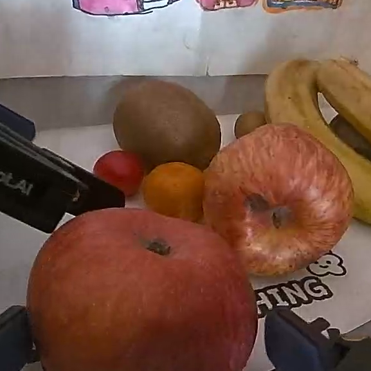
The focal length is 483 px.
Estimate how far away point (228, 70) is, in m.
0.328
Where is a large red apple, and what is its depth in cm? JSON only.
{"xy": [144, 315], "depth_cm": 11.3}
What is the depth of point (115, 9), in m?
0.278
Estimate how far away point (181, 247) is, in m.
0.125
